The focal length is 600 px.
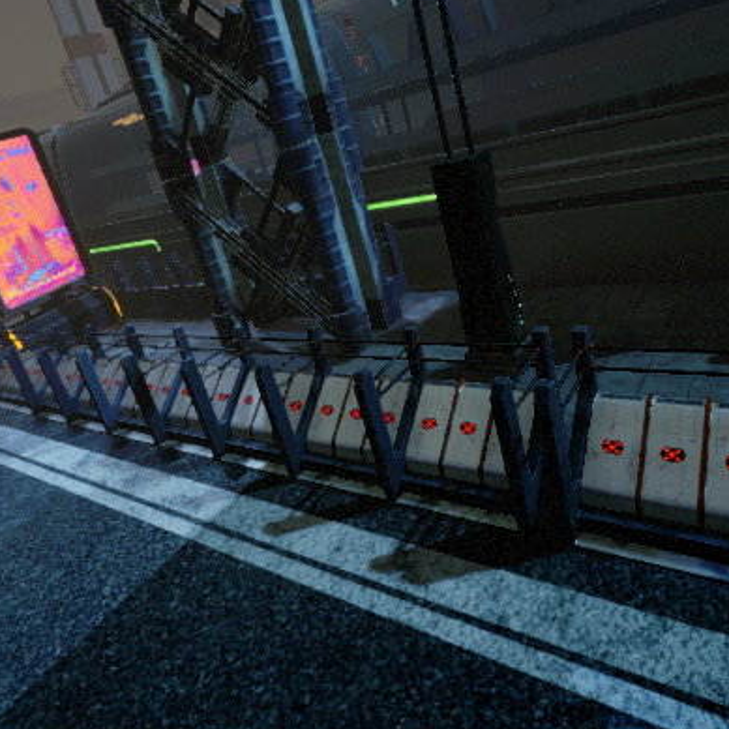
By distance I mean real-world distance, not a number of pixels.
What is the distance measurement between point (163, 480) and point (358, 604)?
3.22 meters

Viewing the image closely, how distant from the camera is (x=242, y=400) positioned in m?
7.11

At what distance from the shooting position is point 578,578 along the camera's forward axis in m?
4.48

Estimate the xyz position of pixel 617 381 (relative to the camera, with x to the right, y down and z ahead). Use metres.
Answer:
(2.52, 0.14, 6.55)

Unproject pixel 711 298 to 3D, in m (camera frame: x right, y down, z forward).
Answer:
(4.02, -0.82, 7.67)

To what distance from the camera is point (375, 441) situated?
531 centimetres

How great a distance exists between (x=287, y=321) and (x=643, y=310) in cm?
569

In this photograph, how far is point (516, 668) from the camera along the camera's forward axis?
397 centimetres

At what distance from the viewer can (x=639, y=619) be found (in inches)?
162

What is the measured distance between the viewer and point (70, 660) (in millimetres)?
4750

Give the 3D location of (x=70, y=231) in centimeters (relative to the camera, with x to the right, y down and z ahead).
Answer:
(-689, -311, 1302)

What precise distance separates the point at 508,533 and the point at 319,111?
5.82 meters

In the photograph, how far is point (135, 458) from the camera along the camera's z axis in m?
7.55

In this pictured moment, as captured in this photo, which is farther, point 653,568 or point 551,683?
point 653,568

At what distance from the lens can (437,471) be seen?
5505mm

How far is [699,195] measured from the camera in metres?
7.84

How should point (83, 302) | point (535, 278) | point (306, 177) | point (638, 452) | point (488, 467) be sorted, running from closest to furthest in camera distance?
point (638, 452) < point (488, 467) < point (306, 177) < point (535, 278) < point (83, 302)

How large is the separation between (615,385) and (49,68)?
8717cm

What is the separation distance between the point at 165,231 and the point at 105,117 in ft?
66.6

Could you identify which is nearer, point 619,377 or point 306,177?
point 619,377

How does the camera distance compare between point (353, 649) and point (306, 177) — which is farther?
point (306, 177)

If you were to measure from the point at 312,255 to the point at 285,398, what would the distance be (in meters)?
3.54

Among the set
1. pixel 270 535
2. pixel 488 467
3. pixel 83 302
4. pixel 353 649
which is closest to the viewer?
pixel 353 649
